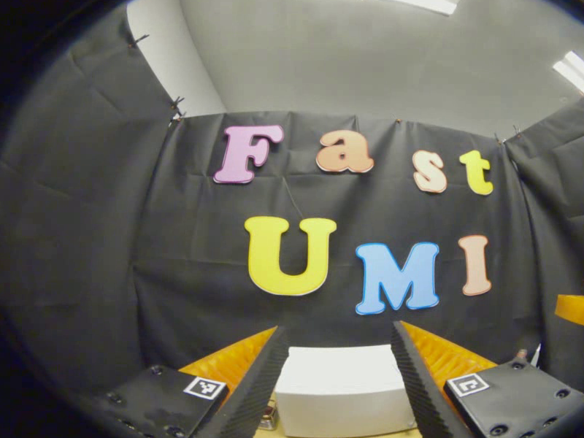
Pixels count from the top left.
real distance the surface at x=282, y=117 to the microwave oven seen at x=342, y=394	131 centimeters
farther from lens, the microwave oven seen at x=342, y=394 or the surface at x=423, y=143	the surface at x=423, y=143
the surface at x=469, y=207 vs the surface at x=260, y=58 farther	the surface at x=260, y=58
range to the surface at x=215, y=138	109 centimeters
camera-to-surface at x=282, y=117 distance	115 centimeters
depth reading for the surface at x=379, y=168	99 centimeters
